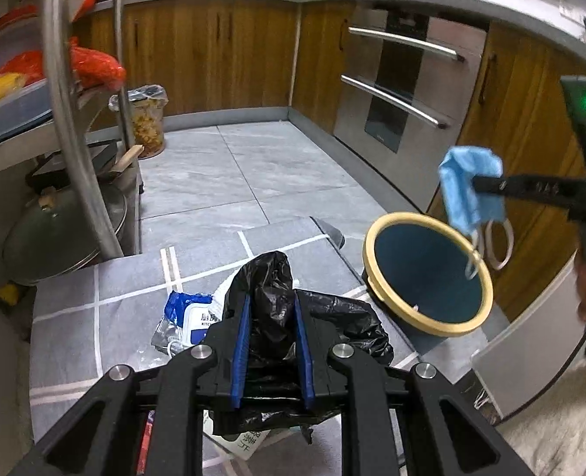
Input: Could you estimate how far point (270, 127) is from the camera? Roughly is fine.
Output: About 57 in from the camera.
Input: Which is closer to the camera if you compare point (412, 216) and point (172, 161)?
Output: Closer: point (412, 216)
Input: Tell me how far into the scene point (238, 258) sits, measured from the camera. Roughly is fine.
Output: Estimated at 16 in.
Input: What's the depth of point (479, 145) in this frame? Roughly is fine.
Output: It's 21 in away.
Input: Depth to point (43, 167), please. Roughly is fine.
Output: Around 21 in.
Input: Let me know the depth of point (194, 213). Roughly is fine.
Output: I'd estimate 32 in.
